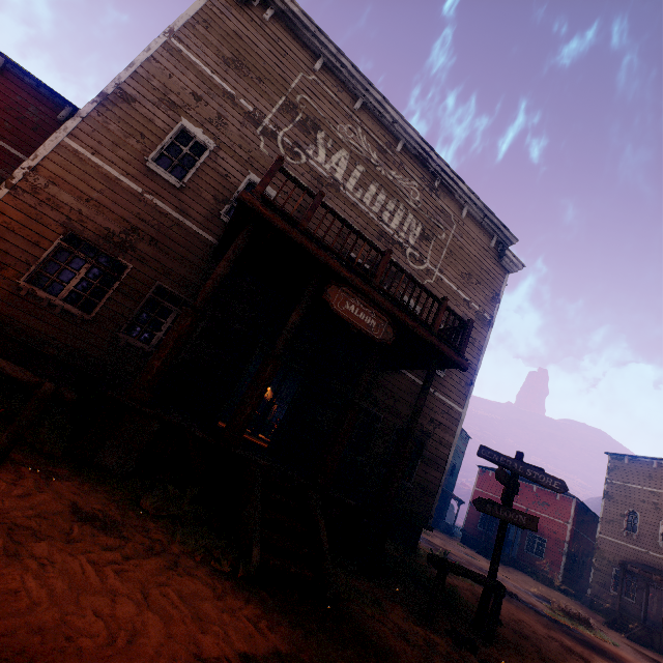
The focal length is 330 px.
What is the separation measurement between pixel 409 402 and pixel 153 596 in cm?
931

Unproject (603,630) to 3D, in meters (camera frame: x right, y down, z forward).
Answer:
(13.19, 14.50, 16.08)

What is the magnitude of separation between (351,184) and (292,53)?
435 cm

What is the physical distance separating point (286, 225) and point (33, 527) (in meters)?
5.11

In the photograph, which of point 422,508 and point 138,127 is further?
point 422,508

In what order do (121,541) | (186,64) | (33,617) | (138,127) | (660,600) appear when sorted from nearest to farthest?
(33,617) → (121,541) → (138,127) → (186,64) → (660,600)

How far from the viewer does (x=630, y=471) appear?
966 inches

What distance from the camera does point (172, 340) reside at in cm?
540

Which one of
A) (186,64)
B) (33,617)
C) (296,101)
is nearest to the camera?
(33,617)

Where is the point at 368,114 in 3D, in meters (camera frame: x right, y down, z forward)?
(1.28, -7.56, 11.55)

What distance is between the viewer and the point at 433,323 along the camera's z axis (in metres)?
7.71

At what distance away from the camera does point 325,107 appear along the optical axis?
1074cm

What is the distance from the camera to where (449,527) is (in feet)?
113

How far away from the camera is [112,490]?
4246 millimetres

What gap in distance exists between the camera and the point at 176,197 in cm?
830

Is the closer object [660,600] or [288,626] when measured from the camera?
[288,626]

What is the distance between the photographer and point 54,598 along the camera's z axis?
2164 millimetres

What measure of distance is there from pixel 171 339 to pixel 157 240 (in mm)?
3823

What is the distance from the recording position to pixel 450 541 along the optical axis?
2470 centimetres

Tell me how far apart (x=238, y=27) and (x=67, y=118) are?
572cm

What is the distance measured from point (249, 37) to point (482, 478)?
36294 millimetres

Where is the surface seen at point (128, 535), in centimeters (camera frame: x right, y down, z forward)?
(-205, 206, 335)

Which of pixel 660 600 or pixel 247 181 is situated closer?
pixel 247 181
